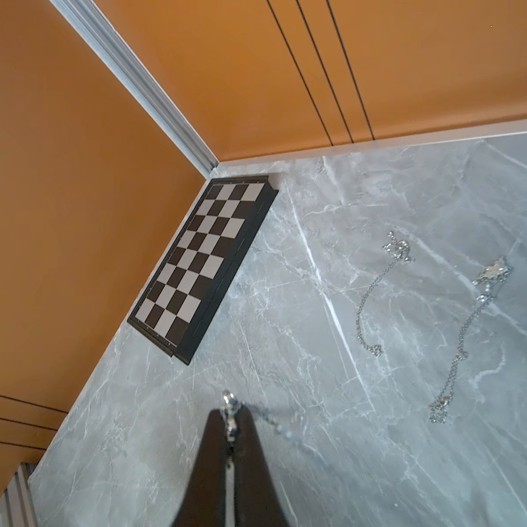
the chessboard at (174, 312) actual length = 31.1 cm
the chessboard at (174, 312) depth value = 47.0 cm
